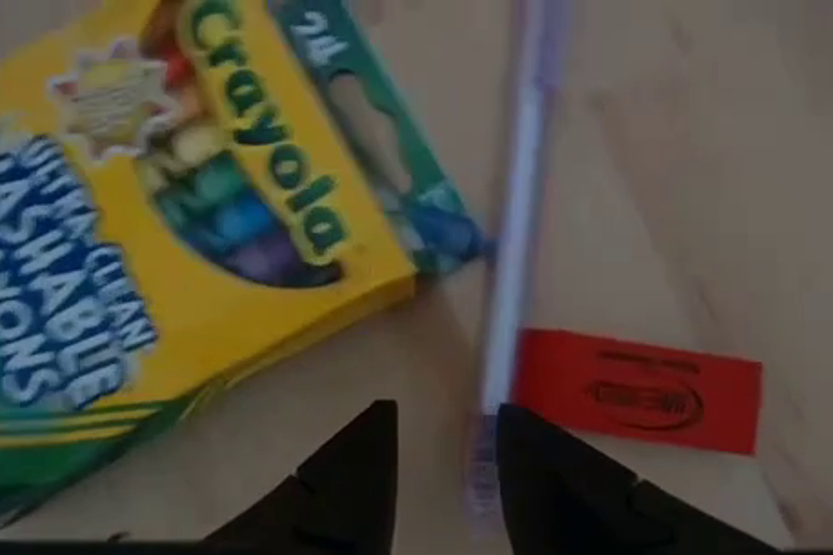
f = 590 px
**Were the red eraser @ (x=639, y=386) exchanged with an item placed at the very middle of the picture, in which direction, left or right, would the item be carried?**
right

**If the left and right halves of the photo were swapped, would the red eraser @ (x=639, y=386) end up in the left half?**
yes

